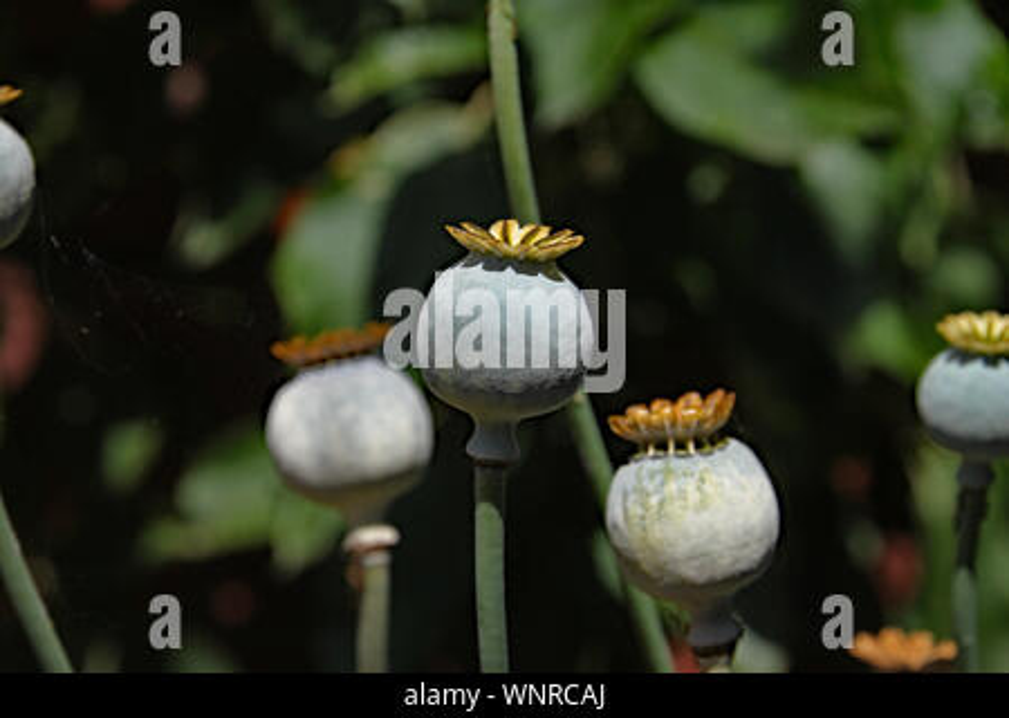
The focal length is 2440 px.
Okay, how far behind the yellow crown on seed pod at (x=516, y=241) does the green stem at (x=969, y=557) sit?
Close to 8 cm.
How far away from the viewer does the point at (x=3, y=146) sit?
Approximately 52 cm.
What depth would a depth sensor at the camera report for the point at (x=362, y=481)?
Around 56 cm.
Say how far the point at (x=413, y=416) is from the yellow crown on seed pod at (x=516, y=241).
About 8 cm.
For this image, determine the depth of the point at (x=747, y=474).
52 cm or so.
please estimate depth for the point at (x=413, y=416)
Looks like 57 cm.
